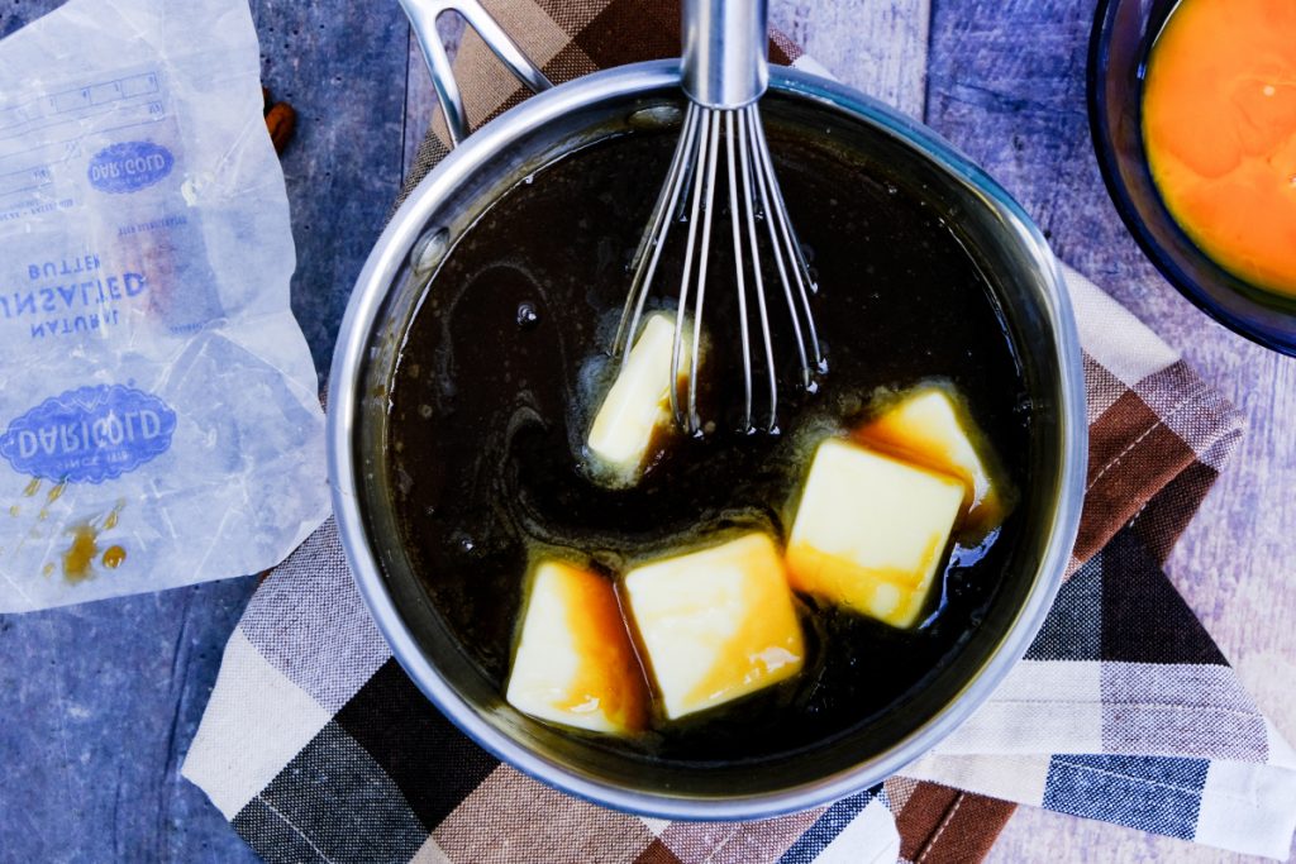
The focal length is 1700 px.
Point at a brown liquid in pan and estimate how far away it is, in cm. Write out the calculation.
Location: (553, 377)
Edge pixels: (392, 409), (1025, 429)
Size in pixels = sqrt((1025 - 392)**2 + (429 - 409)**2) = 633 px
True size ~ 15.7 cm
Depth = focal length * true size / size in pixels = 1700 * 15.7 / 633 = 42.2 cm
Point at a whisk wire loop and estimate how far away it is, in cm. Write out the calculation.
Location: (747, 257)
Edge pixels: (715, 109), (747, 430)
Size in pixels = sqrt((747 - 715)**2 + (430 - 109)**2) = 323 px
True size ~ 7.9 cm
Depth = focal length * true size / size in pixels = 1700 * 7.9 / 323 = 41.6 cm
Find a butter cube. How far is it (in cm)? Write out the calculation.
Location: (715, 624)
Edge pixels: (656, 682), (780, 562)
Size in pixels = sqrt((780 - 656)**2 + (682 - 562)**2) = 173 px
True size ~ 4.3 cm
Depth = focal length * true size / size in pixels = 1700 * 4.3 / 173 = 42.3 cm
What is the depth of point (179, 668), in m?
0.512
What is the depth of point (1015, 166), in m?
0.481
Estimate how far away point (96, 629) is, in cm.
51.4
